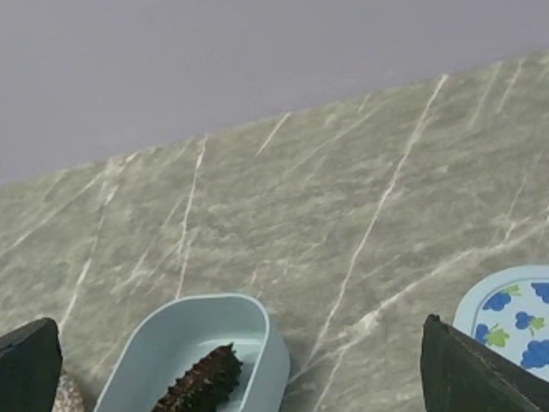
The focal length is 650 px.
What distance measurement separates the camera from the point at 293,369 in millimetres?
395

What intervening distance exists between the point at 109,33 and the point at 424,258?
38.5cm

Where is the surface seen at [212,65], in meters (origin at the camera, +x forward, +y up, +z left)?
(0.628, 0.132, 0.059)

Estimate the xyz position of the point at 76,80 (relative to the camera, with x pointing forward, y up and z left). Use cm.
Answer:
(67.4, 12.8, 20.4)

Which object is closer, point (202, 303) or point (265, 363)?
point (265, 363)

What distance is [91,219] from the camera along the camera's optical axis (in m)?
0.635

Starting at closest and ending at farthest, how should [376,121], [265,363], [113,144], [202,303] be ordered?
[265,363] < [202,303] < [376,121] < [113,144]

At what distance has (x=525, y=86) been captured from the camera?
518 mm

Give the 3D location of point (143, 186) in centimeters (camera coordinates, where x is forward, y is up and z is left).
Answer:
(64.4, 1.9, 13.0)

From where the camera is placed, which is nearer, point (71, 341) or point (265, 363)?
point (265, 363)

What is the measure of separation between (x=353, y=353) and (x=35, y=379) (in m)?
0.279

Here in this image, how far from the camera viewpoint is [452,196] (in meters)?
0.457

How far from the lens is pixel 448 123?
523 mm

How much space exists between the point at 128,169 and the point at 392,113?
0.932ft

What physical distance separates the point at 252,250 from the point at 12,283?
0.844 ft

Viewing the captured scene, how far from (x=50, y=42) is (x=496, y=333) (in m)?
0.514

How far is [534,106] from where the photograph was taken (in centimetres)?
49.5

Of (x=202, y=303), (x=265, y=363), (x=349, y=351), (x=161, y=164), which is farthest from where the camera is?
(x=161, y=164)

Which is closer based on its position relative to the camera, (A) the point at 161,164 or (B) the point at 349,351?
(B) the point at 349,351

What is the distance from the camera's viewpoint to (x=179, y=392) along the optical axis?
373mm

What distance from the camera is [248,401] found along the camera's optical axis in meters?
0.338

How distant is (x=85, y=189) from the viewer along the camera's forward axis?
0.691m

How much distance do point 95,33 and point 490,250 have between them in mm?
430
